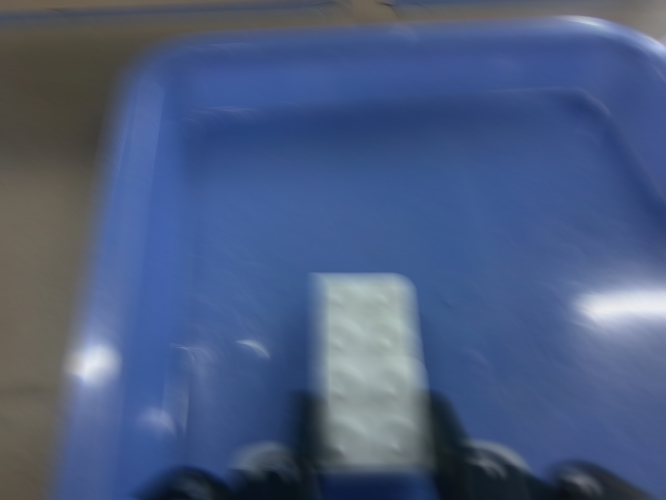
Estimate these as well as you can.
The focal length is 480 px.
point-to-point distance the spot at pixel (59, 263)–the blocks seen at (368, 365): 13.6 cm
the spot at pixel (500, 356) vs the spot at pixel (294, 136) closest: the spot at pixel (500, 356)
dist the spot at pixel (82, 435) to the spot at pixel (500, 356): 14.0 cm
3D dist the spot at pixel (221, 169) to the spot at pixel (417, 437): 15.0 cm
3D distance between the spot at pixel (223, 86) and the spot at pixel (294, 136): 4.3 cm
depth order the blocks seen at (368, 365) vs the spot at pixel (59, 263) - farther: the spot at pixel (59, 263)
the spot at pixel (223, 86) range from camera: 23.9 cm
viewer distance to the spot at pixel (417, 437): 14.0 cm
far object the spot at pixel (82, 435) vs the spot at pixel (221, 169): the spot at pixel (221, 169)
